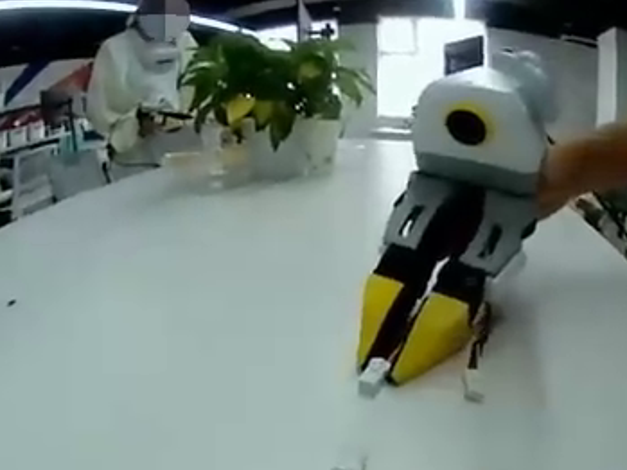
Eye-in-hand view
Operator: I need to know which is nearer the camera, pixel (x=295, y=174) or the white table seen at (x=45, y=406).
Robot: the white table seen at (x=45, y=406)
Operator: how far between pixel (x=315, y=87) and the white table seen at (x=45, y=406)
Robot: 25.6 in
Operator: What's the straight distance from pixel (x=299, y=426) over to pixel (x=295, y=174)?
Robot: 24.3 in
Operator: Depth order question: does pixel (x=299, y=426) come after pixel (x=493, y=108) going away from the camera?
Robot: no
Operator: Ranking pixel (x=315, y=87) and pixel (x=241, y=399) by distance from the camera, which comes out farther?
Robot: pixel (x=315, y=87)
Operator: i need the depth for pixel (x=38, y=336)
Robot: 8.8 in
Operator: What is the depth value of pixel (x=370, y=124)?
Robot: 212.2 in
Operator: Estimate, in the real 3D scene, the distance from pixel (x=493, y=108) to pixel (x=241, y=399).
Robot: 7.6 in
